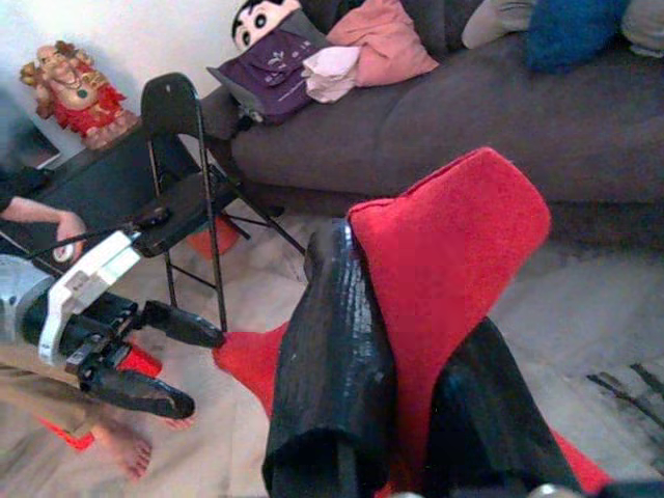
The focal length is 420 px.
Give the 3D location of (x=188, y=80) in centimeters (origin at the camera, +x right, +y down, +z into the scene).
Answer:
(-31.1, -36.6, 94.0)

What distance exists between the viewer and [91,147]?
1438 mm

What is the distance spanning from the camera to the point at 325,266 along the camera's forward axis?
66mm

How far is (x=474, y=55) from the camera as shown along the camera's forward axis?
0.840 metres

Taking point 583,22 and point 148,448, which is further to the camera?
point 148,448

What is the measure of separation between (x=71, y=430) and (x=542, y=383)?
0.983 meters

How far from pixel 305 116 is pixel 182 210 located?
0.386 metres

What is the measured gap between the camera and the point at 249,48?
113.8 centimetres

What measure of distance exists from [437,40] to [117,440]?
46.52 inches

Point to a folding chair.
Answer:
(193,176)

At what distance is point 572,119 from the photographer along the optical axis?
62.1 centimetres

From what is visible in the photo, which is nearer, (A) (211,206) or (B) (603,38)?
(B) (603,38)

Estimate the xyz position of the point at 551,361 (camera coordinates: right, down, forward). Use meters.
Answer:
(0.454, 0.240, 0.824)

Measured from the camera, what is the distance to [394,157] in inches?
33.17

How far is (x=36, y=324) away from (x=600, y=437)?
855 mm

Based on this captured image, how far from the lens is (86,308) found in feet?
0.974

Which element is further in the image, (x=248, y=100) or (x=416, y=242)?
(x=248, y=100)

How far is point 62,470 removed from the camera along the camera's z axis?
1.056 meters
